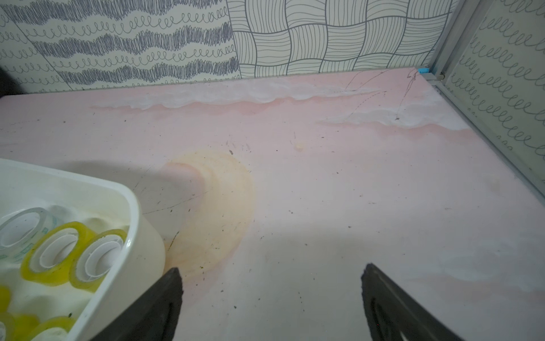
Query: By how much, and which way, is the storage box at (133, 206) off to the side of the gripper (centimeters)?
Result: left by 9.8
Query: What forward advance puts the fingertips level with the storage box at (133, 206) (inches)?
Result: 1.8
